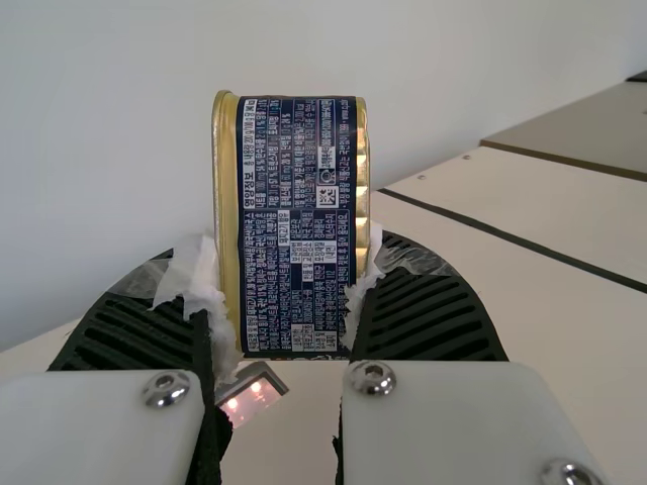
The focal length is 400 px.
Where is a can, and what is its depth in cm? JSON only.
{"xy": [293, 156], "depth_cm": 11.3}
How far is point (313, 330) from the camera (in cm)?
11.8
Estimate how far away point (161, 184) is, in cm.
52.1
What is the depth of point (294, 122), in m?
0.11
